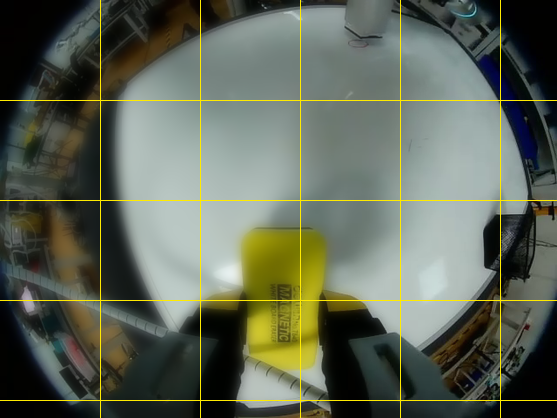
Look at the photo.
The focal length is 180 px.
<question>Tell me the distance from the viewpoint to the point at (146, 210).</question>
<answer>6.6 inches</answer>
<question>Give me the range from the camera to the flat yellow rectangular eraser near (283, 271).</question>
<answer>3.8 inches</answer>
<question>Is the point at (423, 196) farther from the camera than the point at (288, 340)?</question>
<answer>yes</answer>
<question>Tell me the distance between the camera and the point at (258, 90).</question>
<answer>6.5 inches</answer>
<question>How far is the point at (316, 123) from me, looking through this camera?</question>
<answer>6.3 inches</answer>
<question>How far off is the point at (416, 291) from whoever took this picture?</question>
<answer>6.0 inches</answer>
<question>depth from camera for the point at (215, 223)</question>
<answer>6.4 inches</answer>
